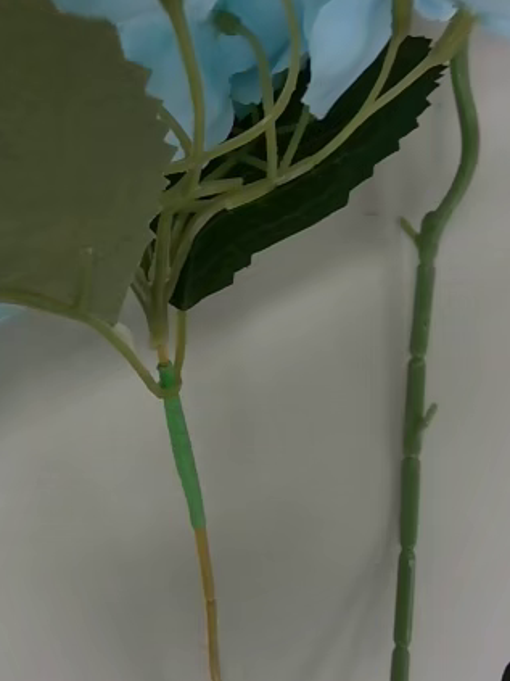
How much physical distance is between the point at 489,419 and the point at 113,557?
0.438 ft

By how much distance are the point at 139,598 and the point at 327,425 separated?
80mm

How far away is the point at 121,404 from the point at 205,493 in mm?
39

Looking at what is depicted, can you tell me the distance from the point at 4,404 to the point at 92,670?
9.1 centimetres

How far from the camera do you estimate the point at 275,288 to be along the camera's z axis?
0.188 metres

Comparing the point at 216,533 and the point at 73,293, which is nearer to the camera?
the point at 73,293

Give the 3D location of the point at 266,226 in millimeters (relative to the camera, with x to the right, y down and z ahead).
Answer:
(2, -23, 131)

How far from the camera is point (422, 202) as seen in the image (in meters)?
0.198

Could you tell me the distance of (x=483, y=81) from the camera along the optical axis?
0.647 ft

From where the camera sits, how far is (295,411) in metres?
0.196

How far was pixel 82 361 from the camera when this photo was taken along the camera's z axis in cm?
17.4

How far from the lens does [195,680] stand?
0.202 meters

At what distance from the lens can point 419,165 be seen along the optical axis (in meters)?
0.195

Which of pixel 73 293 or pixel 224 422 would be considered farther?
pixel 224 422

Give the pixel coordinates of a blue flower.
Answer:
(179, 338)

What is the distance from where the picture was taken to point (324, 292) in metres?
0.193

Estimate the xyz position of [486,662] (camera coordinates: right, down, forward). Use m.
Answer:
(0.089, 0.124, 0.240)

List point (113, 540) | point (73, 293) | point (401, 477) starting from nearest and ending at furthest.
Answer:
1. point (73, 293)
2. point (113, 540)
3. point (401, 477)
